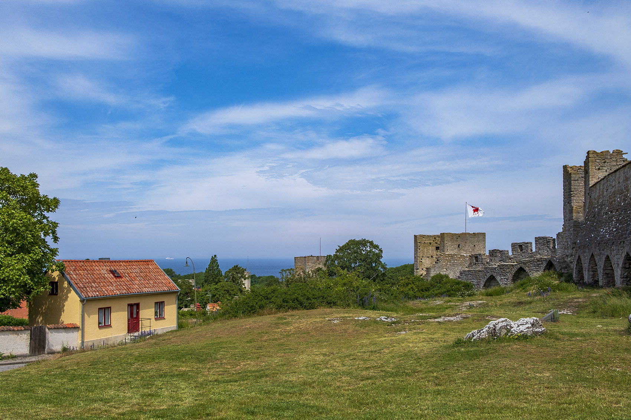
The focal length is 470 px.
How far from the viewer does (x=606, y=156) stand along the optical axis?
97.0ft

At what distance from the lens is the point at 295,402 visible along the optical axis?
8055 millimetres

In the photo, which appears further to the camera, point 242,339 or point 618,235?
point 618,235

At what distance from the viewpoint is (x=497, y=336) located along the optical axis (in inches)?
443

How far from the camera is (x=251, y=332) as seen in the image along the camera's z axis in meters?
17.5

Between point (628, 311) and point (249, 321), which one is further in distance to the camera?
point (249, 321)

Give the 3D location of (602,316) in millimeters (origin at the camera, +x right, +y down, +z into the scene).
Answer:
(9977, 3715, 16422)

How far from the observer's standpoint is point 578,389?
289 inches

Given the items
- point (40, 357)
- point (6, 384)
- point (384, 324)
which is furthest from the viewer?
point (40, 357)

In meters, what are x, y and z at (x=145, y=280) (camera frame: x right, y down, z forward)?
(-10.90, 4.50, 30.34)

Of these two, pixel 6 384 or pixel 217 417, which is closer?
pixel 217 417

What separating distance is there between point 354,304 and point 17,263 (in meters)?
15.8

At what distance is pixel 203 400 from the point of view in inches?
336

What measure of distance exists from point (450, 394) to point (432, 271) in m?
37.2

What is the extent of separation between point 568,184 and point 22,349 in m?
33.6

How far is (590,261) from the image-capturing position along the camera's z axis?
90.5ft

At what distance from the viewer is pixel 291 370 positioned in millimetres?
10953

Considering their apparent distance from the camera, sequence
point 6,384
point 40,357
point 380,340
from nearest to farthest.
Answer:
point 6,384 < point 380,340 < point 40,357

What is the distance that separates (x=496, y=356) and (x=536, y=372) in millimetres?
1396

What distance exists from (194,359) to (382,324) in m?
7.11

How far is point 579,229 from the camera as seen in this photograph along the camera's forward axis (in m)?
30.6

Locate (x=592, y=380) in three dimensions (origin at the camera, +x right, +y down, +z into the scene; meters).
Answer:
(4.53, 2.80, 7.73)

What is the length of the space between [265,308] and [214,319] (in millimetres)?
3084
